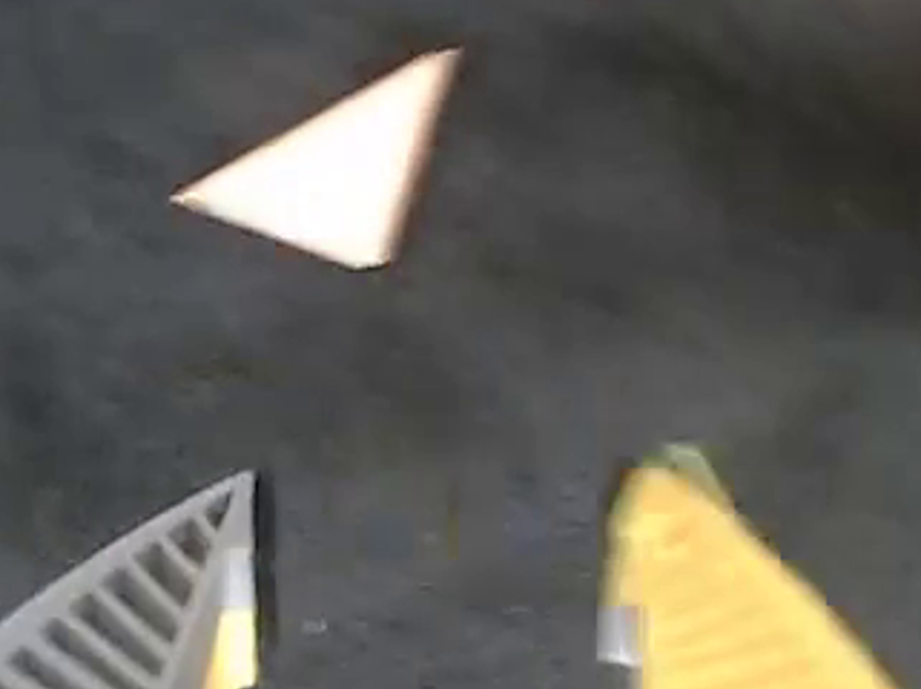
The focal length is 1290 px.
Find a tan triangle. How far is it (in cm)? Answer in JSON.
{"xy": [325, 170], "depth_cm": 22.6}
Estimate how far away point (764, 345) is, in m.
0.22
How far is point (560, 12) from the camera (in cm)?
20.7
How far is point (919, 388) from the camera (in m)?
0.22
